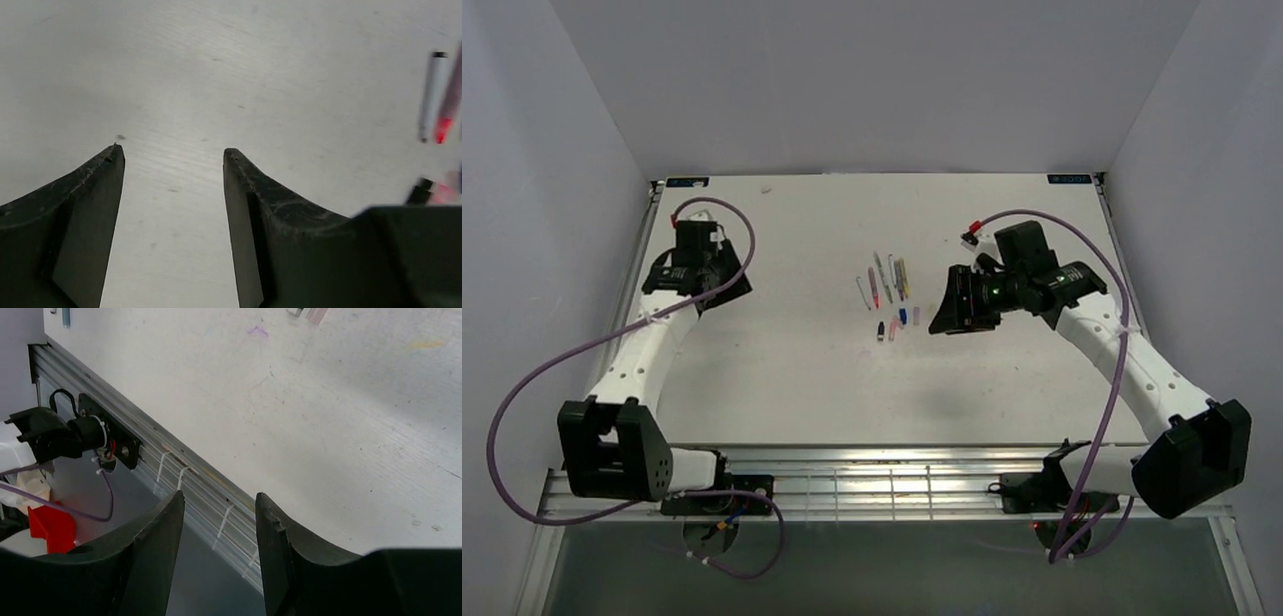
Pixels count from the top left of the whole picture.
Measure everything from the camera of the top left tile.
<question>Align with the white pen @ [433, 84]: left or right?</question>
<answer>Right</answer>
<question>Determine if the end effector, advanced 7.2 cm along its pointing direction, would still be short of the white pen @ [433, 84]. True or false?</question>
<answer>True</answer>
